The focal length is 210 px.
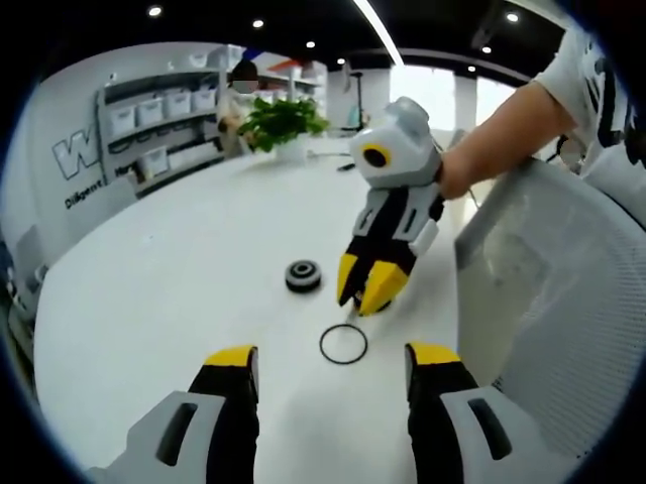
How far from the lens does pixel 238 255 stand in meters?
0.304

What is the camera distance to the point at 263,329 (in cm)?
19.8

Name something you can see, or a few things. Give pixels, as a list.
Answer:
- ring (324, 345)

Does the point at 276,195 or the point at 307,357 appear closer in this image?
the point at 307,357

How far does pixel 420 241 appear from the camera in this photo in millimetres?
164

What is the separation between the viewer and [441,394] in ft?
0.187

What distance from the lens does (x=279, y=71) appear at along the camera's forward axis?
2660mm

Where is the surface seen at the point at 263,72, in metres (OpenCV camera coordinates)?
(-0.923, -2.508, 2.188)

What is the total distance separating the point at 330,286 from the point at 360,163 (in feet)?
0.458

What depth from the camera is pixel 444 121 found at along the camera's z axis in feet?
12.063

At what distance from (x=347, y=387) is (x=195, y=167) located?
9.096 feet

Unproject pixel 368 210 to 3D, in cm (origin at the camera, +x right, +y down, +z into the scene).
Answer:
(4.3, -4.1, 22.4)

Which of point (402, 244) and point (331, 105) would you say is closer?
point (402, 244)

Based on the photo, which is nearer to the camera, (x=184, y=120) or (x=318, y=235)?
(x=318, y=235)

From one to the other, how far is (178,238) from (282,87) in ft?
11.962

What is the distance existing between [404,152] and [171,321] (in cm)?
30.5

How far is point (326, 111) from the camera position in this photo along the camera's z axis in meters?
3.917

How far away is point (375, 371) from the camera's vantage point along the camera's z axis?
15.8cm
